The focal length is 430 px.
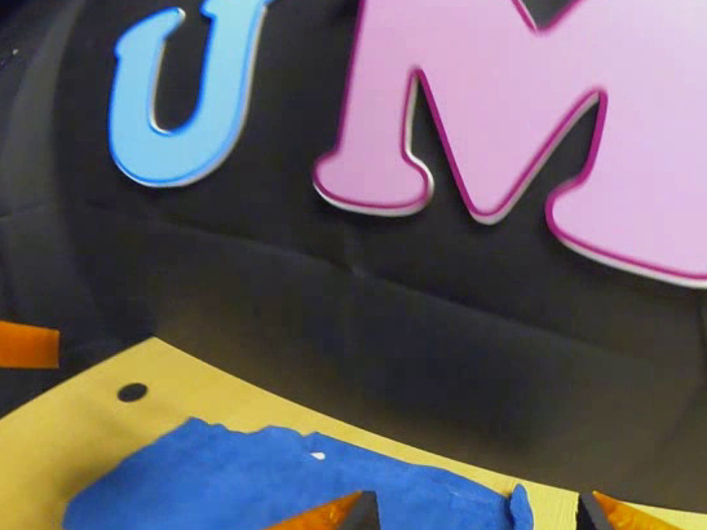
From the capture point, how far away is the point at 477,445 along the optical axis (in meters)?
0.418

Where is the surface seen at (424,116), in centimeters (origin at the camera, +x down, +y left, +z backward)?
(-13.9, -4.9, -31.7)

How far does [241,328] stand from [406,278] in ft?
0.937

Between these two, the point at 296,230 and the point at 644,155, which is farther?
the point at 296,230

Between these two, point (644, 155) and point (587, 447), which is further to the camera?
point (587, 447)

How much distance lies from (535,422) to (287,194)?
0.373 metres

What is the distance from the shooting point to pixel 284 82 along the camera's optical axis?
38.8 centimetres

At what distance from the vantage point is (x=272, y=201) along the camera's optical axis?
0.440 metres

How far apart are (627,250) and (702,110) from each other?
14.0cm

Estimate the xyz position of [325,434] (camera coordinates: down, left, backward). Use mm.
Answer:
(239, 46, -487)

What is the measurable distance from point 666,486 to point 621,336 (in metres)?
0.243

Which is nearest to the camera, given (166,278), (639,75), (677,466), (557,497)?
(639,75)

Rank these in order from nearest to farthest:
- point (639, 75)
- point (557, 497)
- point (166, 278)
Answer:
point (639, 75), point (557, 497), point (166, 278)

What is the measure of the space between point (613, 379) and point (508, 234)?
0.180 metres

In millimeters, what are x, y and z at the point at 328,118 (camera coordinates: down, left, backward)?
(-155, 31, -368)

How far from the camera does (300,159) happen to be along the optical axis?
0.403m

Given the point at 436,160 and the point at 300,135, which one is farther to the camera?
the point at 300,135

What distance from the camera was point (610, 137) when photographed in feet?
0.803

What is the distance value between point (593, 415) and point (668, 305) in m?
0.153

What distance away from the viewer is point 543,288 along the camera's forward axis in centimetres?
31.6

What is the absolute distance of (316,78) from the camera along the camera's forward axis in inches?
14.44

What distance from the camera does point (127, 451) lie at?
1.436 feet

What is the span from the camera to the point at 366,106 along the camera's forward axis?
0.345m
